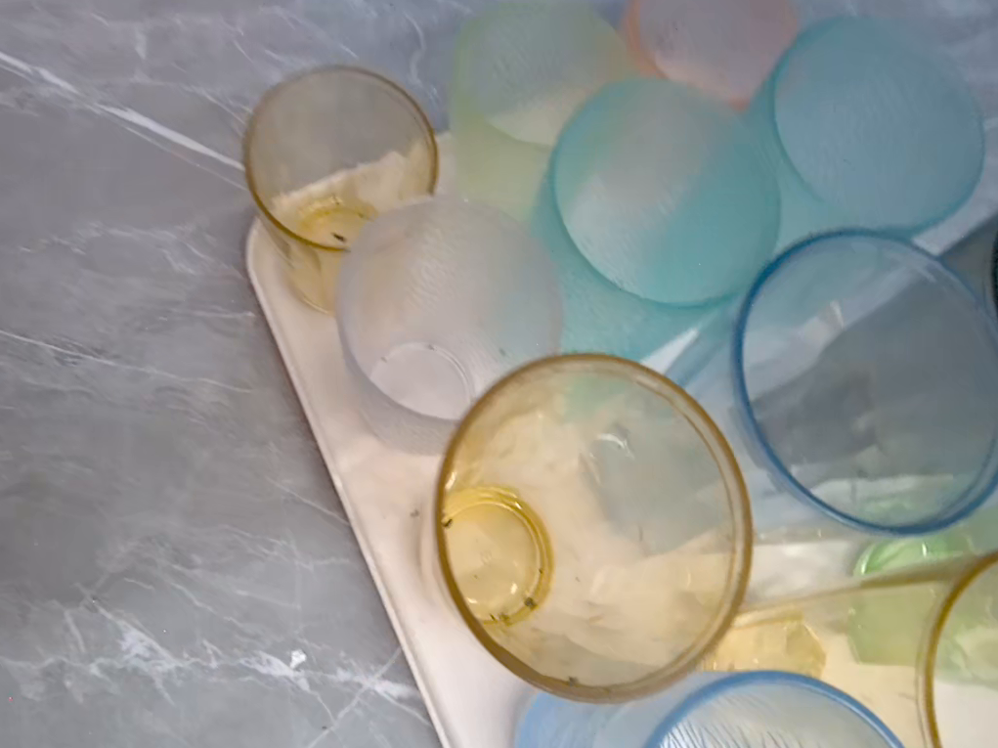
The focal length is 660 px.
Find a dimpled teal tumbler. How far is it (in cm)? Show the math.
Pixel: (655, 208)
Endpoints: (620, 83), (687, 329)
Apparent span = sqrt((687 - 620)**2 + (329 - 83)**2) = 255 px
Physical span ~ 8.2 cm
Depth = focal length * physical span / apparent span = 660 * 8.2 / 255 = 21.2 cm
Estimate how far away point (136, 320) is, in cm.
31.5
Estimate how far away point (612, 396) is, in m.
0.180
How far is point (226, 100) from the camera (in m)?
0.343
